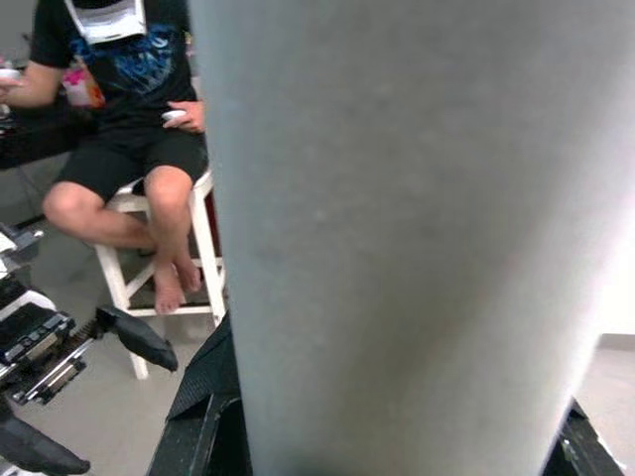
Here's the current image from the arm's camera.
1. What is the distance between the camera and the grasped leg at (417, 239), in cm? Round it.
about 5 centimetres
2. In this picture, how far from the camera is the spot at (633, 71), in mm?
about 63 millimetres
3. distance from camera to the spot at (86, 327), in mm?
about 266 millimetres
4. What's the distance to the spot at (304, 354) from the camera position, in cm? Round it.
about 6 centimetres
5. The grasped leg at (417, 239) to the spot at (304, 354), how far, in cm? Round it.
about 2 centimetres
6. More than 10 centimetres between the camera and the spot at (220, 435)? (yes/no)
no
